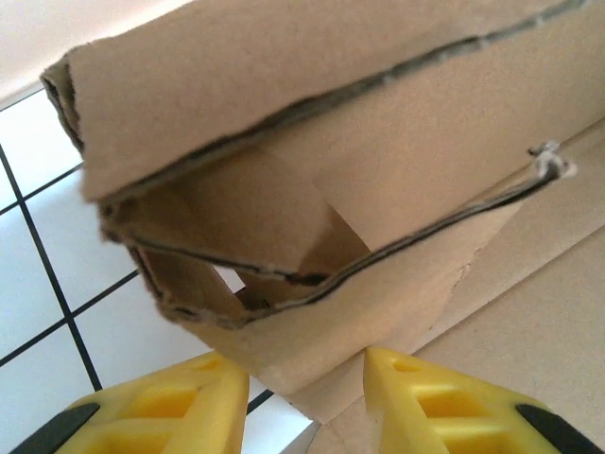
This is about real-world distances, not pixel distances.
The estimated distance from point (235, 382) to point (155, 389) is 1.5cm.
In camera coordinates, point (554, 243) has a depth of 19.6cm.
The distance between the lens and point (155, 389) is 7.1cm.
The camera's distance to point (575, 158) comes out to 20.9cm.
Measured from the camera, the farther of point (561, 282) and point (235, 382) is point (561, 282).
From the viewpoint of this photo, point (35, 18) is 29.7cm away.
Between point (554, 243) and point (561, 282), the distance is 2.1cm.
The scene depth at point (479, 392) is 6.9cm.
